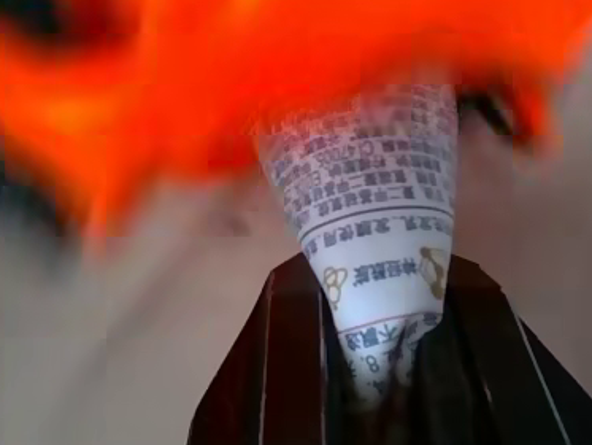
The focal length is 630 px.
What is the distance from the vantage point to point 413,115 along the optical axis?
72 mm

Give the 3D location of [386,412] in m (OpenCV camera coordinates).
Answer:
(0.009, 0.020, 0.066)

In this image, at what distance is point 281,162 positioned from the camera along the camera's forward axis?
73mm

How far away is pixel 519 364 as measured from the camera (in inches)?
2.46

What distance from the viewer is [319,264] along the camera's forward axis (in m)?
0.069

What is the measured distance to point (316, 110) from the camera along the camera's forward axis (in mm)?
72

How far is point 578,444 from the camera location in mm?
59

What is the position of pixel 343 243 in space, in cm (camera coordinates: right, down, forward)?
(0.5, 0.2, 6.8)

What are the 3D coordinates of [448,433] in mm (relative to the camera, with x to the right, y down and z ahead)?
(14, 20, 60)

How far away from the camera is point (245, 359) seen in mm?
63

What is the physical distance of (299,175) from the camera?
0.235 ft

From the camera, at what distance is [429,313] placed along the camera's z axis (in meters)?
0.067
